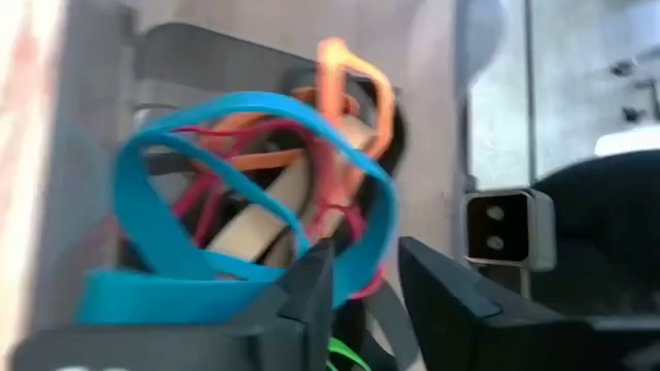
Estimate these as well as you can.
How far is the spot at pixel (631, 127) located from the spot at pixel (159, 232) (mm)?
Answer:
About 3566 mm
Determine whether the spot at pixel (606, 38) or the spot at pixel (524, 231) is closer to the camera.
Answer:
The spot at pixel (524, 231)
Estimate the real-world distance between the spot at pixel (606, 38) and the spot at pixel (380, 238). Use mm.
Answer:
About 3582 mm
